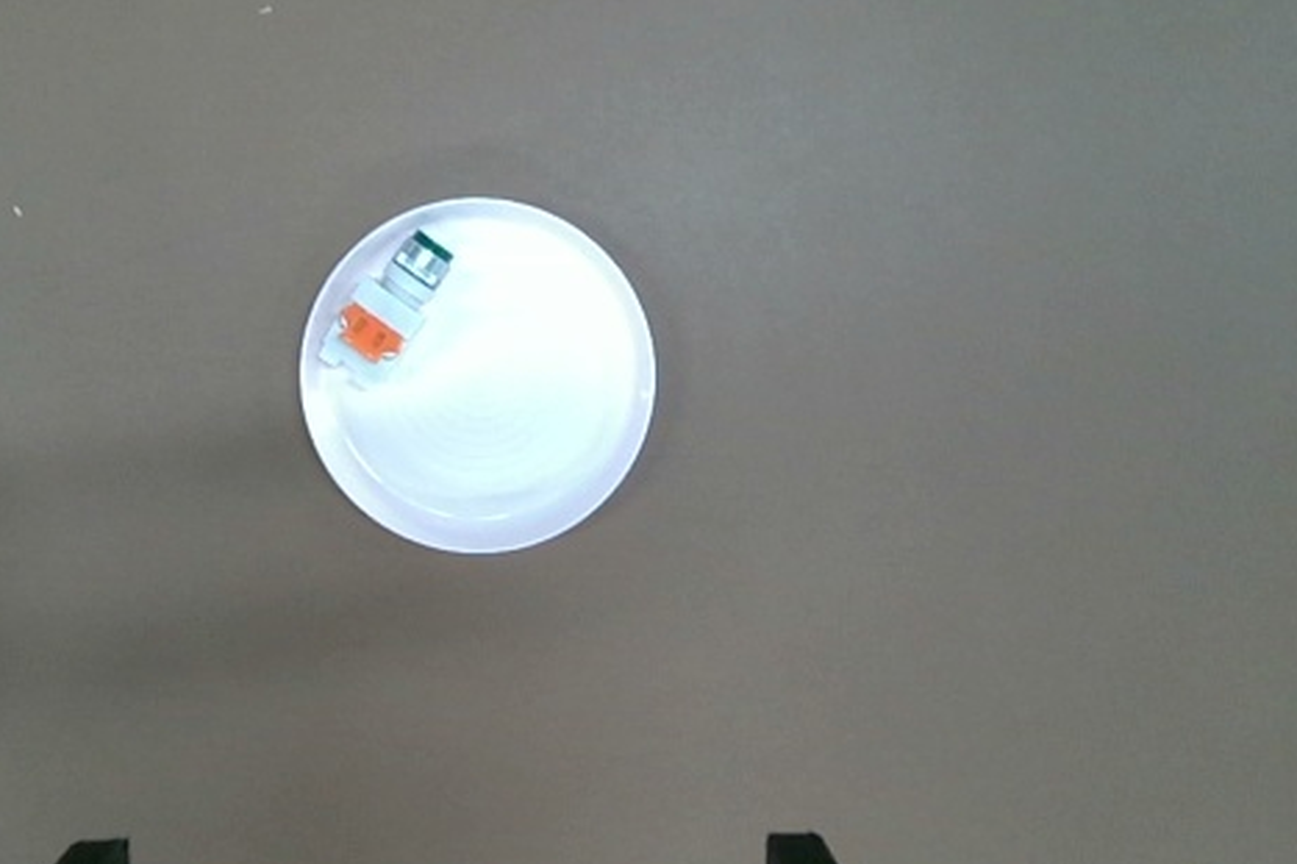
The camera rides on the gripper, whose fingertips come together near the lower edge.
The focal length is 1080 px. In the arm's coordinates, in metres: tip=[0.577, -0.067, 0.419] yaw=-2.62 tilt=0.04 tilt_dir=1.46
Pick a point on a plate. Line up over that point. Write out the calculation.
Plate: at (529, 451)
Where the gripper would land: (510, 461)
Offset right in the image ≈ 0.010 m
Offset up in the image ≈ 0.006 m
Image right, in the arm's axes = (cos(yaw), sin(yaw)) = (cos(-2.62), sin(-2.62)) = (-0.867, -0.498)
Image up, in the arm's axes = (-sin(yaw), cos(yaw)) = (0.498, -0.867)
Move = offset right × image right + offset up × image up = 0.010 × (-0.867, -0.498) + 0.006 × (0.498, -0.867) = (-0.006, -0.010) m
Target = tip + move = (0.577, -0.067) + (-0.006, -0.010) = (0.571, -0.077) m
Distance to move = √((-0.006)² + (-0.010)²) = 0.012 m
Lined up before moving (within 0.02 m)? 0.012 < 0.02, so yes
